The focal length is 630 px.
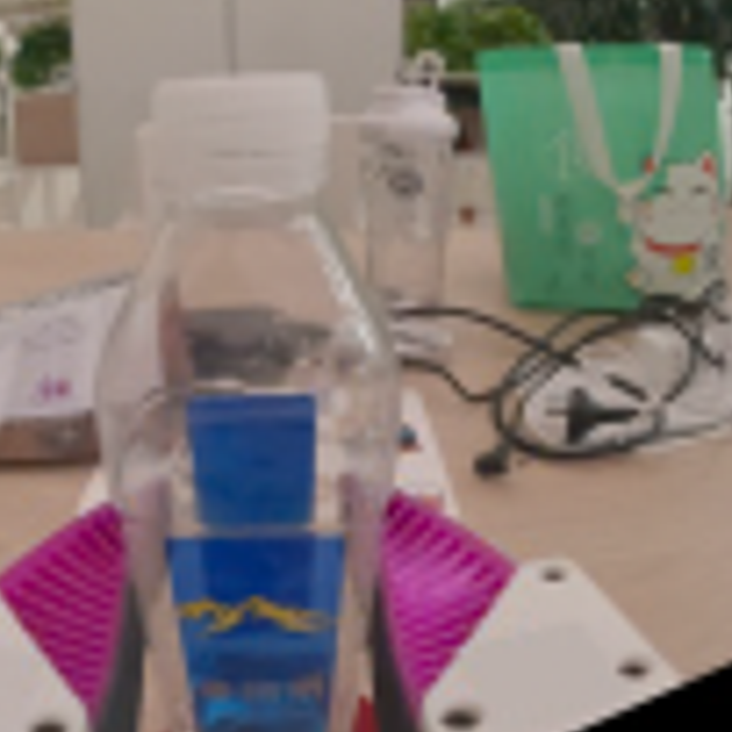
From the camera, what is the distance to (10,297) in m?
0.600

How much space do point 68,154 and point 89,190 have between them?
0.767 ft

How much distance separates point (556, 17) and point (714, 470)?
454.4 centimetres

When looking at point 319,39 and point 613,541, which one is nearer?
point 613,541

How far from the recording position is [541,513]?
33.8 cm

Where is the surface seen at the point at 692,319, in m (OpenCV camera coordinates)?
(0.288, -0.026, 0.494)

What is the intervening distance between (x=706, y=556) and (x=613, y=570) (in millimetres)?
59

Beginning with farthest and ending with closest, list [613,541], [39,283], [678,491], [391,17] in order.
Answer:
[391,17]
[39,283]
[678,491]
[613,541]

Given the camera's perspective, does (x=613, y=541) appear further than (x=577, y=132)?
No

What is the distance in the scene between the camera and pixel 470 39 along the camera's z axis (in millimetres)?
2557

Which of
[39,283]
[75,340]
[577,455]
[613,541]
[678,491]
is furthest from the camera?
[39,283]

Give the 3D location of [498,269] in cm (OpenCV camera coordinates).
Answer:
(16.0, -11.0, 73.3)

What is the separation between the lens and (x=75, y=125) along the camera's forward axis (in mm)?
2622

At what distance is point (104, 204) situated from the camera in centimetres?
276.2

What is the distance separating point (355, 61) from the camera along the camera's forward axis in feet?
8.443

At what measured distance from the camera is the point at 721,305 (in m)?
0.537

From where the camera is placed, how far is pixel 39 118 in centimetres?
262.2

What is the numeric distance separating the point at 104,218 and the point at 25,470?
2.777 metres

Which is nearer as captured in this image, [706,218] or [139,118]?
[706,218]

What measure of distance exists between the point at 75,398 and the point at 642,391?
40.0cm

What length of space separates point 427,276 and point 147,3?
2581mm

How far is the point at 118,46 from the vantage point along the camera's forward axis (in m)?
2.439

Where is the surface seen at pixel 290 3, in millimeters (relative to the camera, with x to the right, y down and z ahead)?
(-293, -1592, 2435)
